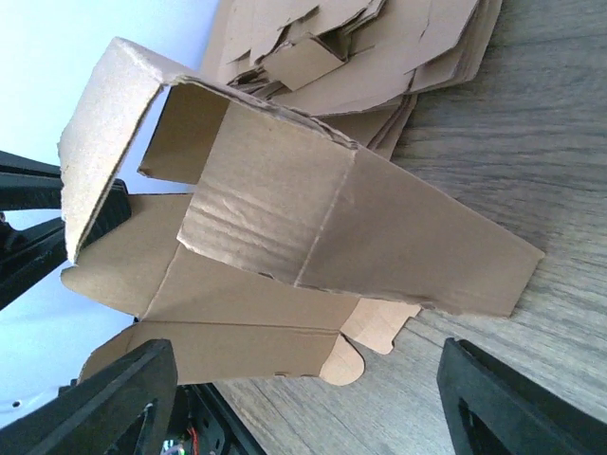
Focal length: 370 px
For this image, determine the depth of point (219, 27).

65.8 cm

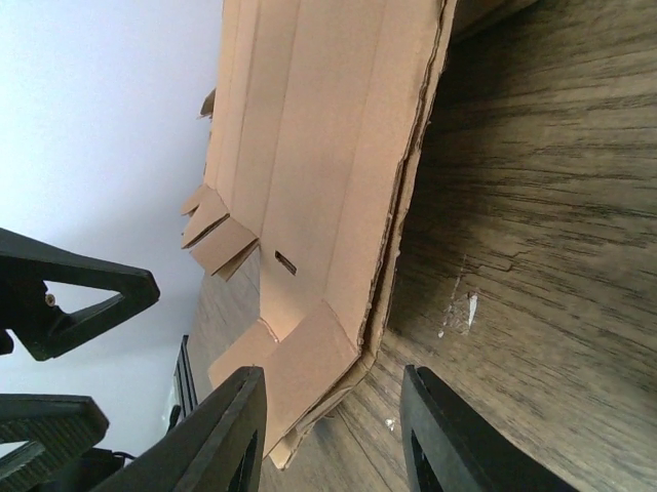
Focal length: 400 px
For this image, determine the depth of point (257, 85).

26.2 cm

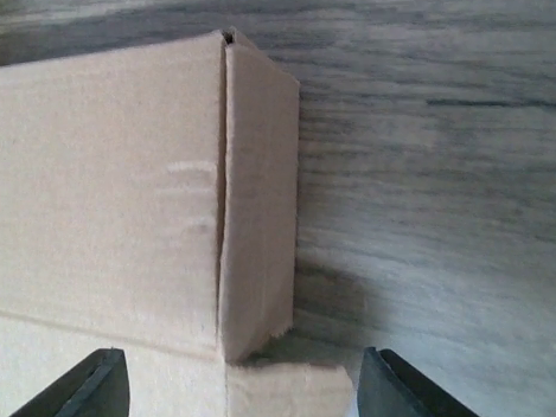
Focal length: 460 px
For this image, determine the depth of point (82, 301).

14.8 cm

